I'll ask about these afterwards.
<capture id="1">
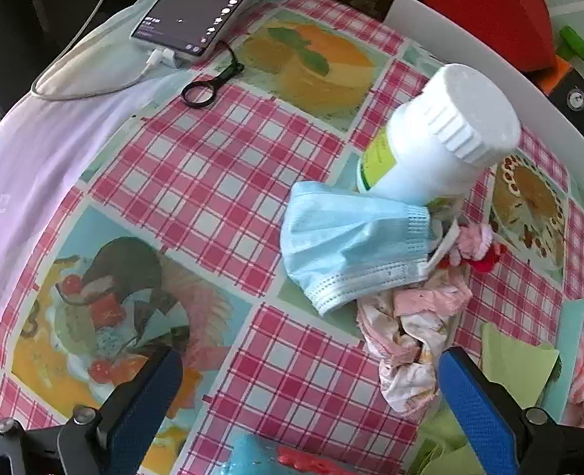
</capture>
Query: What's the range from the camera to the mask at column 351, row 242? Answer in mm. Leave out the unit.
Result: 160
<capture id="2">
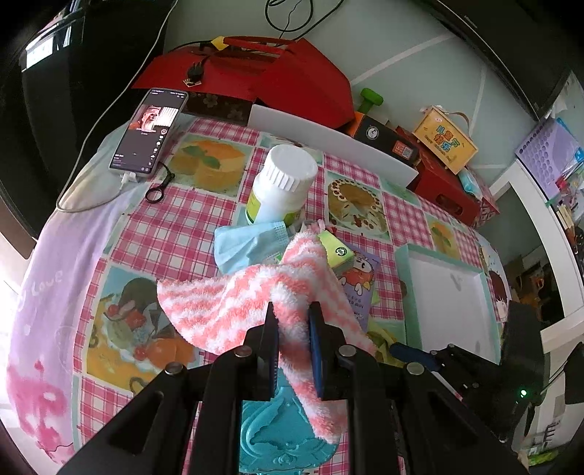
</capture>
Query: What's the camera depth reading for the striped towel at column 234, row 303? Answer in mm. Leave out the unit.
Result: 120
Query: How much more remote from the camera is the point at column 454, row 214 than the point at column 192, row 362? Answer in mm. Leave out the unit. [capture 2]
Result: 408
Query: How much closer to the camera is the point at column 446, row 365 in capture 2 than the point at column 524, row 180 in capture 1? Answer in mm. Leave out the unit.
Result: 87
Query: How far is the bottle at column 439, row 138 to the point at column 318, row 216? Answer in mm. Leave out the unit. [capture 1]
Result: 74
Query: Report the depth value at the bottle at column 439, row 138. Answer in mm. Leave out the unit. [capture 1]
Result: 124
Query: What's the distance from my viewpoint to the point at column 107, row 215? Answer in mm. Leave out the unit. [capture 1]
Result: 161
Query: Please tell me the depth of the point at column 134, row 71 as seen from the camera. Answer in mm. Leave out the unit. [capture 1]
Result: 204
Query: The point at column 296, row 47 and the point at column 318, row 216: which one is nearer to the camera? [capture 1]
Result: point at column 318, row 216
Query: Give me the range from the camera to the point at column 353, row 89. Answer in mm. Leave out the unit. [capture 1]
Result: 233
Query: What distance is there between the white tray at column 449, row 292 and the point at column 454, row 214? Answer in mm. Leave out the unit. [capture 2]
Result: 400
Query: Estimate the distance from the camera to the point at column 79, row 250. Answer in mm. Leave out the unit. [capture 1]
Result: 151
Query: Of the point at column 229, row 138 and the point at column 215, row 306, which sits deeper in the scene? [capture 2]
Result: point at column 229, row 138
